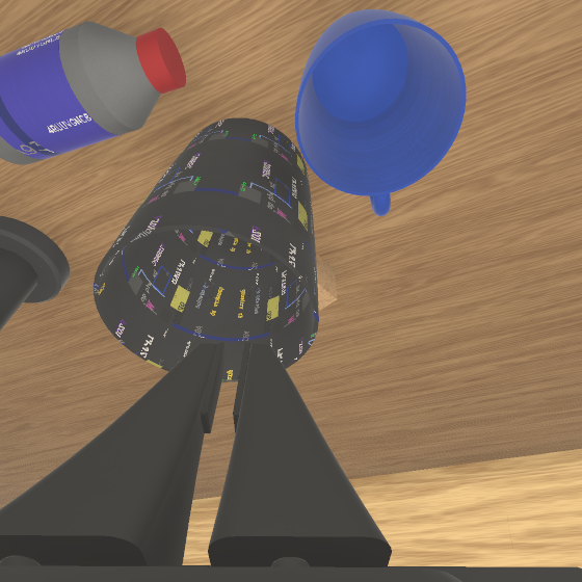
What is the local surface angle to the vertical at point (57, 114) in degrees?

82 degrees

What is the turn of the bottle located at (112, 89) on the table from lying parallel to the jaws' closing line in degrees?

17 degrees

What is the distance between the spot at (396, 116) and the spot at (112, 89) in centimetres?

16.8 centimetres

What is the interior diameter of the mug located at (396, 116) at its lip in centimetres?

7.3 centimetres

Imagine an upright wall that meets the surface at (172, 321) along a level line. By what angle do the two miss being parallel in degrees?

1 degree

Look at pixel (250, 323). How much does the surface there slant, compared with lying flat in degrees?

88 degrees

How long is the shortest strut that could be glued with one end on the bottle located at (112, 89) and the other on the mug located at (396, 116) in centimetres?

7.1 centimetres

